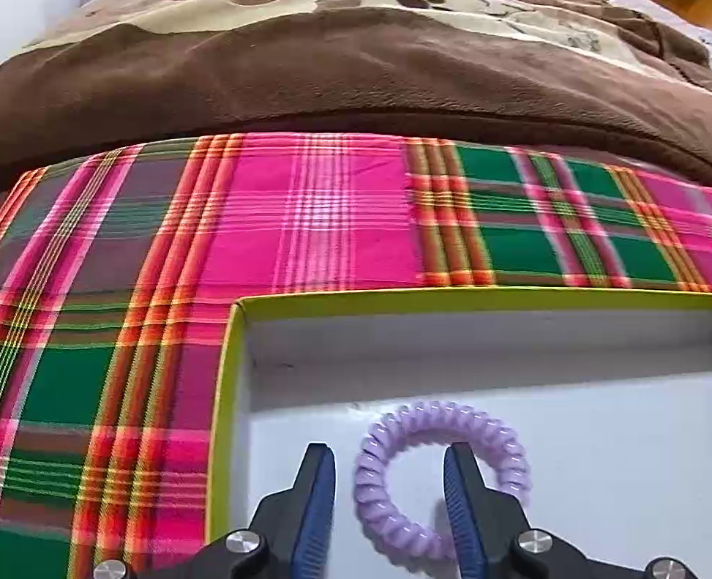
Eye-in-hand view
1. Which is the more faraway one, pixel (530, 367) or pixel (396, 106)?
Of pixel (530, 367) and pixel (396, 106), the one sitting further away is pixel (396, 106).
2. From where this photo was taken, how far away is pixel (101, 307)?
Seen from the camera, pixel (101, 307) lies at a depth of 17.1 centimetres.
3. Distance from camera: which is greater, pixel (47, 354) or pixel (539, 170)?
Ranking pixel (47, 354) and pixel (539, 170) by depth, the farther comes out as pixel (539, 170).
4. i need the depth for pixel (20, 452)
In this image, the depth of pixel (20, 452) is roughly 12.4 centimetres.
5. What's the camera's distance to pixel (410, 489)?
The z-distance from the camera to pixel (410, 489) is 12.6 centimetres.
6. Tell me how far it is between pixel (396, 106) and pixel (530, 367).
Measured in 3D, the distance from pixel (396, 106) to pixel (530, 367) is 43.7 centimetres.
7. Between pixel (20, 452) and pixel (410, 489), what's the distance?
The actual distance between pixel (20, 452) and pixel (410, 489) is close to 14.3 centimetres.
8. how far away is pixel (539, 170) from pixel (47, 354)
distance from pixel (47, 354) to pixel (539, 170) is roughly 27.9 centimetres
